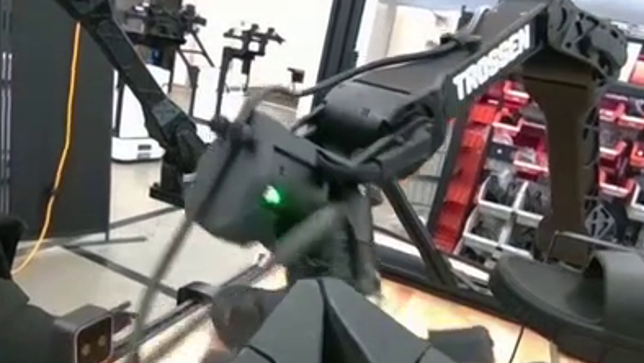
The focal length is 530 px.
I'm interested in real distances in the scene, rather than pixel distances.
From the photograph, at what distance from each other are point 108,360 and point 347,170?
10.43 inches

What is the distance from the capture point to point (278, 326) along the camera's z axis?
79 mm

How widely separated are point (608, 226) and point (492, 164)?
66.01 inches

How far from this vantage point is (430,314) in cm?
65.6

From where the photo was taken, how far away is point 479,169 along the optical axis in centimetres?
236.0

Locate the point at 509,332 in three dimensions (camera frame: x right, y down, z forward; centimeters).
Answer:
(22.3, 18.3, 65.0)

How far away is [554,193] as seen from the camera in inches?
24.79

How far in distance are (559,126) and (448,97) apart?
0.24 m

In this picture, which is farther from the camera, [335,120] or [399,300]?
[399,300]

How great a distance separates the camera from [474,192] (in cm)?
235.6

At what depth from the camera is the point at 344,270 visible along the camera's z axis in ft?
1.03

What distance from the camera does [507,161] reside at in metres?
2.24

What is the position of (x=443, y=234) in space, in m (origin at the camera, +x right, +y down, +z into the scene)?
(0.544, 0.243, 2.452)

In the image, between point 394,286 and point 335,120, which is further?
point 394,286

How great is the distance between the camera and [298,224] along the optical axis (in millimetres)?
327

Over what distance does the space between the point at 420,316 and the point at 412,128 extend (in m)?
0.35

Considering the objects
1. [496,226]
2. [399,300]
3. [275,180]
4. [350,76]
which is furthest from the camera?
[496,226]

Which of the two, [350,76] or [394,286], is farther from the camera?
[394,286]

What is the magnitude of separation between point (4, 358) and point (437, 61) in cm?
66.4

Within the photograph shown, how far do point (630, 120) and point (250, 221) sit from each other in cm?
199.3

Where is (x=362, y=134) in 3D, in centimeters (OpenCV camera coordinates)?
(2.5, -3.0, 35.1)

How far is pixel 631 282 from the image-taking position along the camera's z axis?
320mm

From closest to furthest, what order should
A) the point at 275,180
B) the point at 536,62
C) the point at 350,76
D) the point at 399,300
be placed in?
the point at 275,180 → the point at 350,76 → the point at 536,62 → the point at 399,300
